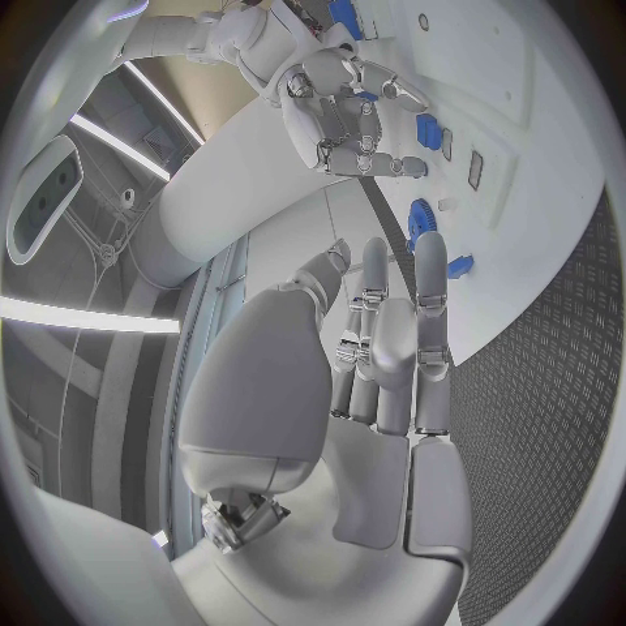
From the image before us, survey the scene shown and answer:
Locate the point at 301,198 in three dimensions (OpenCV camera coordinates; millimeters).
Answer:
(-117, -895, 1582)

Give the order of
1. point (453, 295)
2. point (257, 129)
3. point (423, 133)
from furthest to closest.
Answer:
1. point (257, 129)
2. point (453, 295)
3. point (423, 133)

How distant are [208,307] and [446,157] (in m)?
1.983

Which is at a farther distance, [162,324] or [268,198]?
[268,198]

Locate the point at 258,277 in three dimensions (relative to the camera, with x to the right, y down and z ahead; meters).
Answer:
(-0.460, -0.248, 1.426)

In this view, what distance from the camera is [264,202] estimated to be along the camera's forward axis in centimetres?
152.4

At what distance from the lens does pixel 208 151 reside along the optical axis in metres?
1.042

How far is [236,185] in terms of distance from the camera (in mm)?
1318

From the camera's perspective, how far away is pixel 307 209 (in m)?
1.492

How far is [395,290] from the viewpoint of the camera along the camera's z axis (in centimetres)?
89.9

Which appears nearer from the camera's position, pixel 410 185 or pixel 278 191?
pixel 410 185

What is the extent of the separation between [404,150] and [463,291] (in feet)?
0.534

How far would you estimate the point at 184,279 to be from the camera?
1.734 meters

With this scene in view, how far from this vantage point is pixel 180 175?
110.0 centimetres

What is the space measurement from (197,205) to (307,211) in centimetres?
102.7

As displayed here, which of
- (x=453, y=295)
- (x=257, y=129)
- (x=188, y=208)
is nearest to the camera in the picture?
(x=453, y=295)

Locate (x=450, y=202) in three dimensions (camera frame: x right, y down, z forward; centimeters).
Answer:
(13.3, -8.7, 13.0)

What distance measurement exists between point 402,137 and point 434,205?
0.087 metres

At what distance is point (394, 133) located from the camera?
184 mm

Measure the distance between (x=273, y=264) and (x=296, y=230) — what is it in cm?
30.8

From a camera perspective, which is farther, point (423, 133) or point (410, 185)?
point (410, 185)

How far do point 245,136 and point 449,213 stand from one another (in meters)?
1.505

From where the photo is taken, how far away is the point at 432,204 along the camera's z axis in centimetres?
16.9
